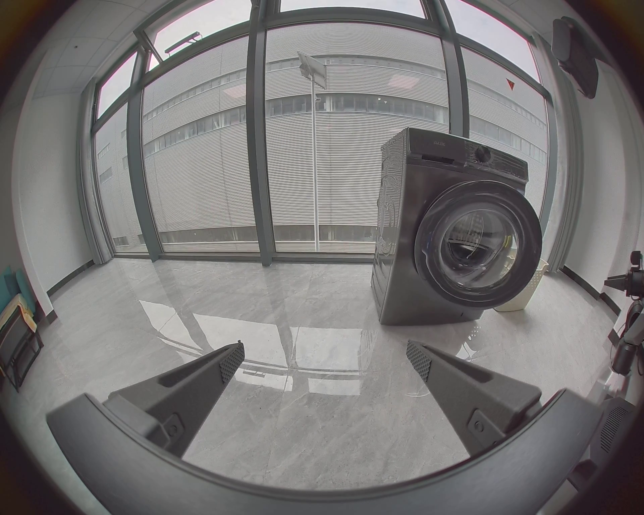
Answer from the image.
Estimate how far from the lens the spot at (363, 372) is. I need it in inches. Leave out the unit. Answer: 23.1
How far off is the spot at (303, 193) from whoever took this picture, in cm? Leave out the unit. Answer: 127.6
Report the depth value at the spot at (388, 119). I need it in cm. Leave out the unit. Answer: 98.3
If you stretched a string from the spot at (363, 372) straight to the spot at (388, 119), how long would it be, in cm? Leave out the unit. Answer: 149.9
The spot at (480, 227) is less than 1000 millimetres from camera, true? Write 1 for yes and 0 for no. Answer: 1
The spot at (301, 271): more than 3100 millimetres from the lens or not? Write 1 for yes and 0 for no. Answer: 0
